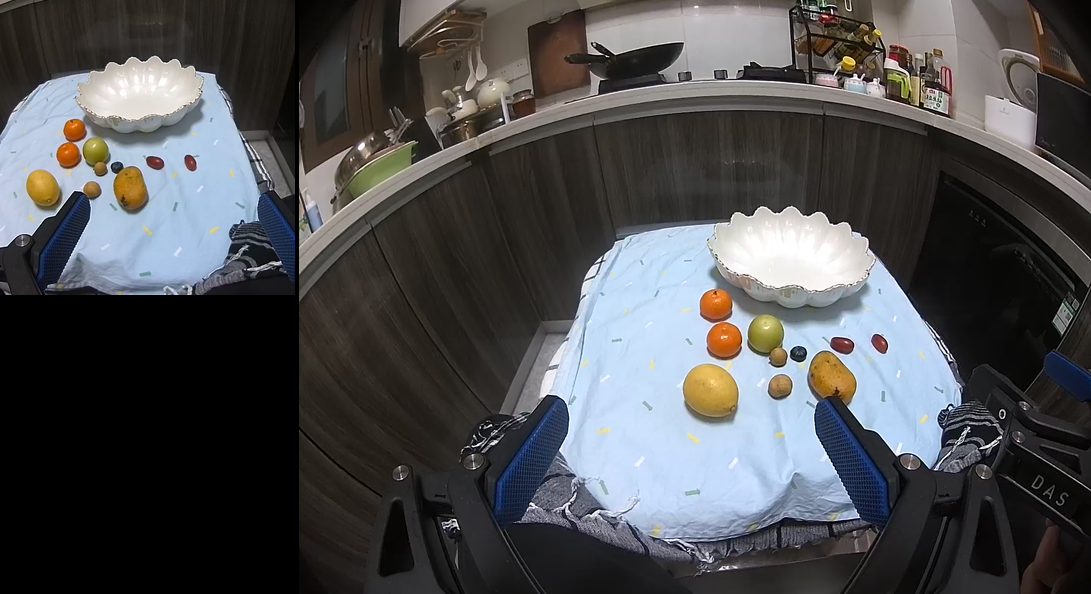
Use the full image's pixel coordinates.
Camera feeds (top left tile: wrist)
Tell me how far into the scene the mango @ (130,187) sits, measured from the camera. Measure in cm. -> I'd estimate 31.2 cm.
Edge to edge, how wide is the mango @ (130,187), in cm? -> 4.8 cm wide.
